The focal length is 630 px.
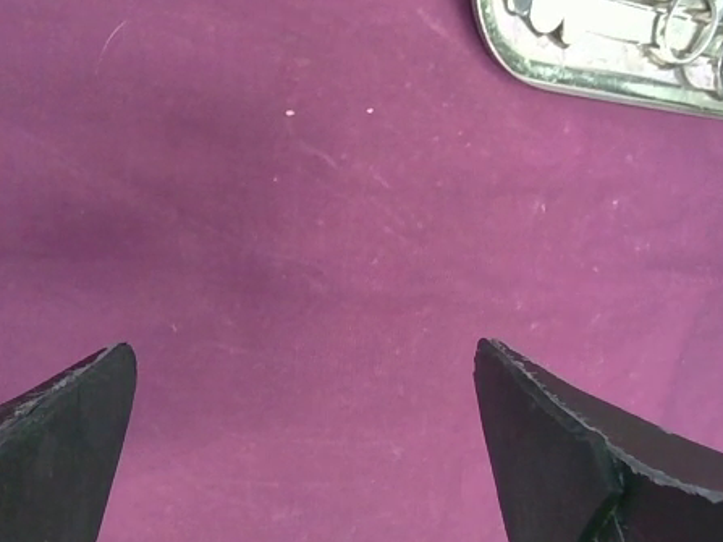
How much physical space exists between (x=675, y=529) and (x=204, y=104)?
0.16 metres

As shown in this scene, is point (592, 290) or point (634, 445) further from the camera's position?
point (592, 290)

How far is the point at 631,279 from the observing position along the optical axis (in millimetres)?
273

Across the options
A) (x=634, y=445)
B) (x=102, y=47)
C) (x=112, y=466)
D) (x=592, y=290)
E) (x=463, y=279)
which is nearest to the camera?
(x=634, y=445)

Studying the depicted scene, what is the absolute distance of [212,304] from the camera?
0.685 ft

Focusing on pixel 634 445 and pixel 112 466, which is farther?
pixel 112 466

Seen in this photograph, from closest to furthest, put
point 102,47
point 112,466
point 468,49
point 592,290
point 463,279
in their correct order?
1. point 112,466
2. point 102,47
3. point 468,49
4. point 463,279
5. point 592,290

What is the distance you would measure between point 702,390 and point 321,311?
20.9cm

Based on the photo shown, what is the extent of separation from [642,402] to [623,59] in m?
0.16

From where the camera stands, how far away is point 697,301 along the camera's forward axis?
29.3cm

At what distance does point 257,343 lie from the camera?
22.0 cm

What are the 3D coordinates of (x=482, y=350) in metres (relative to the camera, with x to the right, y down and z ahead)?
(0.027, 0.018, 0.144)

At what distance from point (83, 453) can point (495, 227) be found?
0.17 meters

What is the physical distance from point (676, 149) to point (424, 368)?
13.6 centimetres

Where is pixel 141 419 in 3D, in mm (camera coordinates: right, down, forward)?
(-75, 51, 214)

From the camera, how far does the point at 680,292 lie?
0.941ft

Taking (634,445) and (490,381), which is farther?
(490,381)

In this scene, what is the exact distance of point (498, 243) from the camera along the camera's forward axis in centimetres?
24.2

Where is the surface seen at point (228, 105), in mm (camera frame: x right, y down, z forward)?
(-40, -50, 189)

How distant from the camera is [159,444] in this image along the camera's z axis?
0.22 m

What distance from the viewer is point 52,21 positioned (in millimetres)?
164

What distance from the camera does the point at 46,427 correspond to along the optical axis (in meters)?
0.10

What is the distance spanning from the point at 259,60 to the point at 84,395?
4.50 inches
